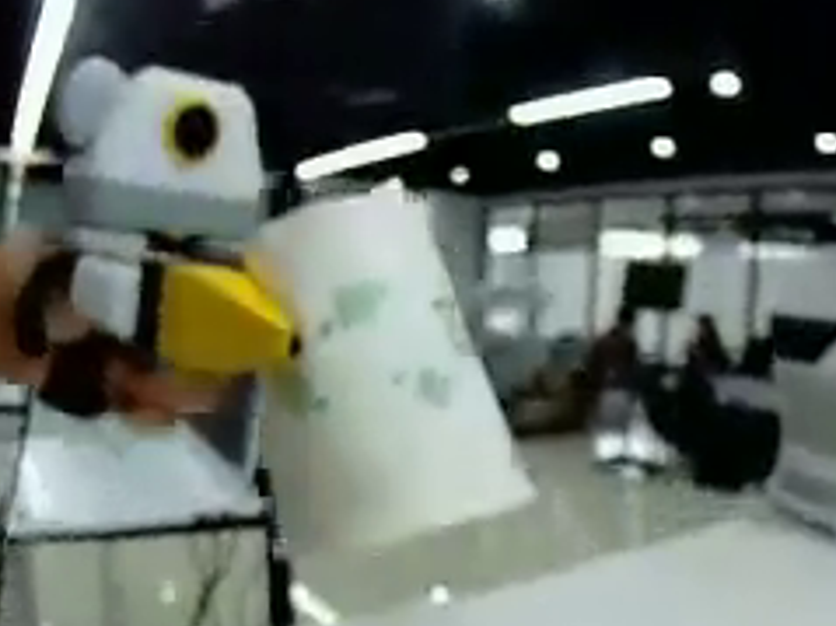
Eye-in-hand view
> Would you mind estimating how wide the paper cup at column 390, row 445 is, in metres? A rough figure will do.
0.05 metres.
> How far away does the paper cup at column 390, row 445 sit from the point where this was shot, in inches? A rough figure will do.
7 inches.
